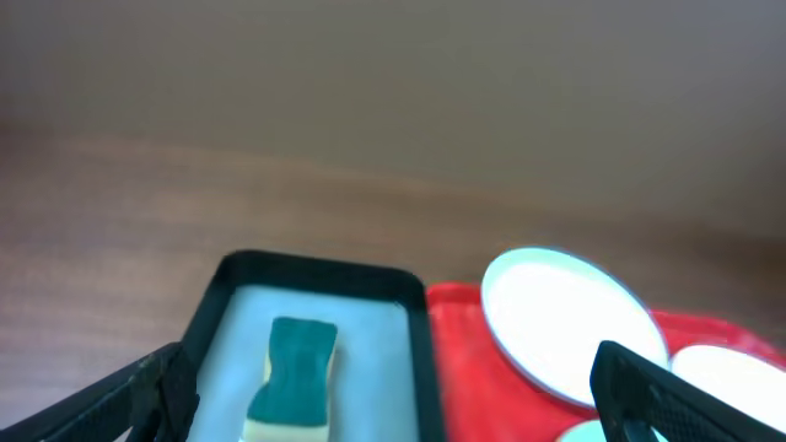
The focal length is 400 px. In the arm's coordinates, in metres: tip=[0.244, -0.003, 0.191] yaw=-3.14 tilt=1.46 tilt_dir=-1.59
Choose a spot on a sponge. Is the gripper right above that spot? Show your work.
Sponge: pixel (287, 416)
Going straight down, the gripper lands: below the picture
Offset right in the picture ≈ -0.034 m
Offset up in the picture ≈ 0.086 m
Picture right, in the arm's axes = (cos(yaw), sin(yaw)) = (cos(-3.14), sin(-3.14)) = (-1.000, -0.002)
Picture up, in the arm's axes = (-sin(yaw), cos(yaw)) = (0.002, -1.000)
Move = offset right · picture right + offset up · picture up = -0.034 · (-1.000, -0.002) + 0.086 · (0.002, -1.000) = (0.034, -0.086) m
New position = tip + move = (0.244, -0.003) + (0.034, -0.086) = (0.278, -0.089) m
Length of the move = √(0.034² + (-0.086)²) = 0.092 m
Lined up (within 0.02 m)? 0.092 ≥ 0.02, so no
